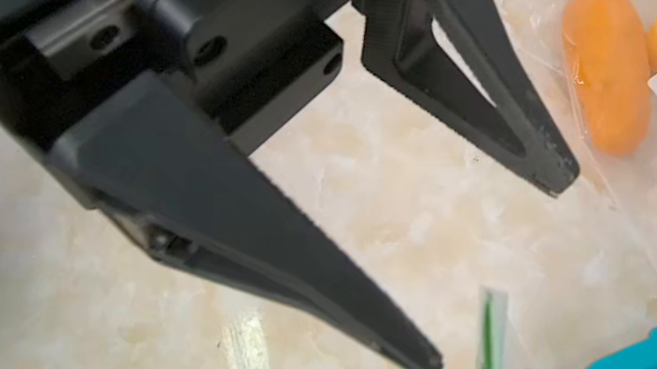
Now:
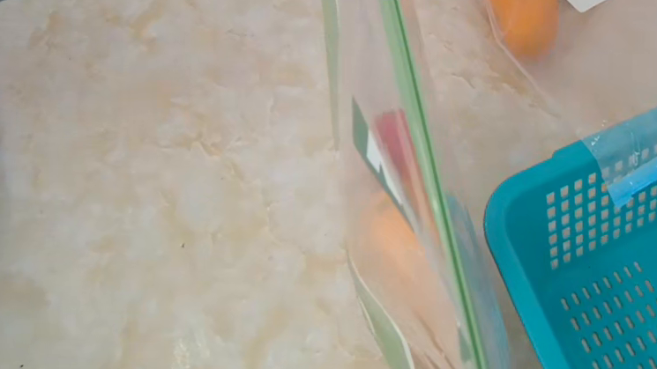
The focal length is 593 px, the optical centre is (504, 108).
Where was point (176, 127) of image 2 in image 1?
hidden
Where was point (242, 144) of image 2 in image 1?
hidden
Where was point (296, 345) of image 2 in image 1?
out of view
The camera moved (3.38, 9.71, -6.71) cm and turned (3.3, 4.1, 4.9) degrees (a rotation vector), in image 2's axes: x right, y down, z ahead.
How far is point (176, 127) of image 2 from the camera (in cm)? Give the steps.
In image 1: hidden, so can't triangulate
Depth ≈ 52.1 cm
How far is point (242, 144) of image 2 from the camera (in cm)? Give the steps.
In image 1: hidden, so can't triangulate
Depth ≈ 51.2 cm
